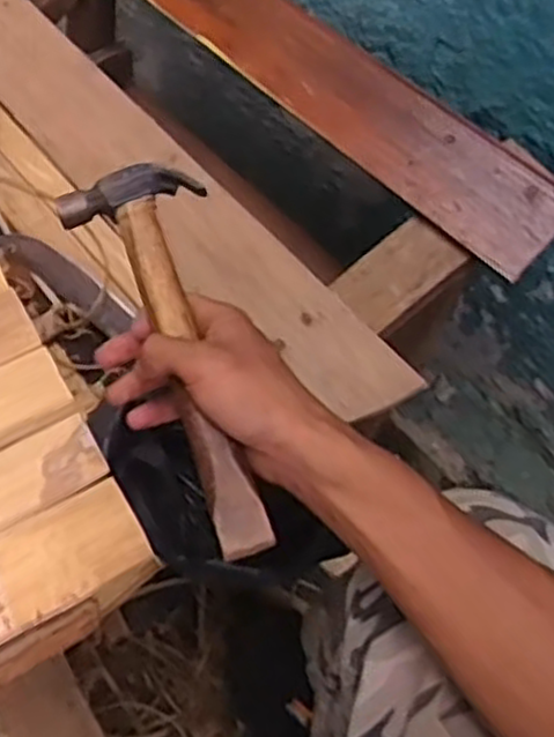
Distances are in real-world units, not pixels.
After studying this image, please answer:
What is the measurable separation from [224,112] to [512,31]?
46.0 centimetres

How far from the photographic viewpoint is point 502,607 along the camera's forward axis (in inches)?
18.02

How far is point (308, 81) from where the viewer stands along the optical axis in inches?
28.96

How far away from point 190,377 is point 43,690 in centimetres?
26.2

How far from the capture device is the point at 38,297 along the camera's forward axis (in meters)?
0.748

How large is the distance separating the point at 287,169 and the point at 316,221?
8.0cm

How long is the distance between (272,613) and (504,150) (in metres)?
0.556

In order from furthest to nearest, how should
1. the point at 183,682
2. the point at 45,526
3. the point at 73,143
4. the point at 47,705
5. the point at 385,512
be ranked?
the point at 183,682, the point at 73,143, the point at 47,705, the point at 385,512, the point at 45,526

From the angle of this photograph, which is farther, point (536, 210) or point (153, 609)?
point (153, 609)

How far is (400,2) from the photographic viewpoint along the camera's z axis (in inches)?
28.50

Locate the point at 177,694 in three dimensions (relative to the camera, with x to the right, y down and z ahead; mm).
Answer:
(-110, 325, 937)

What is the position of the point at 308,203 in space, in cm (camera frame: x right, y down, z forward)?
(4.0, -21.5, 105.5)

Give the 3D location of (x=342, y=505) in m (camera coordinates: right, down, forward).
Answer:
(0.031, 0.066, 0.462)

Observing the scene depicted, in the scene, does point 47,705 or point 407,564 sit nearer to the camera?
point 407,564

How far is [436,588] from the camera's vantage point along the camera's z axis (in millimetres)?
462

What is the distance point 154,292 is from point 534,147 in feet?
1.390

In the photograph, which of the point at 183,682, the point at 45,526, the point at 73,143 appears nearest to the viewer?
the point at 45,526

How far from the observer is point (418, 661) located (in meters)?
0.524

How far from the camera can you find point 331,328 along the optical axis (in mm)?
709

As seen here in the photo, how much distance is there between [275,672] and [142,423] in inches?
21.22

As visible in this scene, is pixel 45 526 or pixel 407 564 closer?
pixel 45 526

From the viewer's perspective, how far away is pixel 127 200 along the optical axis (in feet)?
1.701

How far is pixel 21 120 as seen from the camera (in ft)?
2.622
